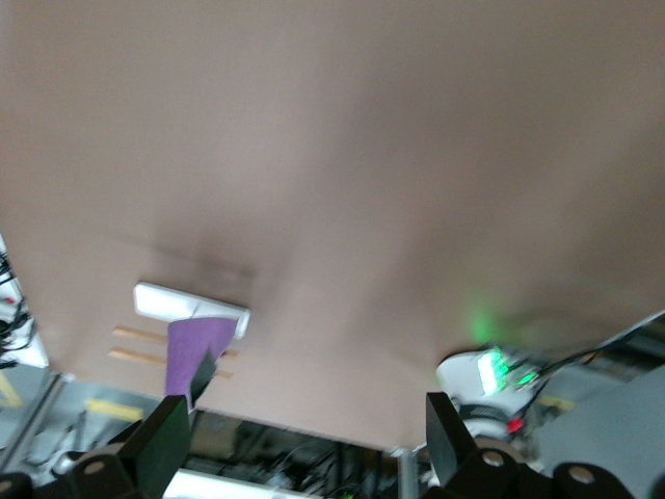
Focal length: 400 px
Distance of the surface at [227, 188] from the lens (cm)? 62.3 centimetres or so.
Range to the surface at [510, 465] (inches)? Roughly 4.0 inches.
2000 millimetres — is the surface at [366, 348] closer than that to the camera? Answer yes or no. Yes.
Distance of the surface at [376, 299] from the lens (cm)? It's 79.1 centimetres away.
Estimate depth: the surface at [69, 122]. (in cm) I'd estimate 56.1 centimetres.
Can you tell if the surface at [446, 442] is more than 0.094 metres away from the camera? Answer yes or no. Yes.
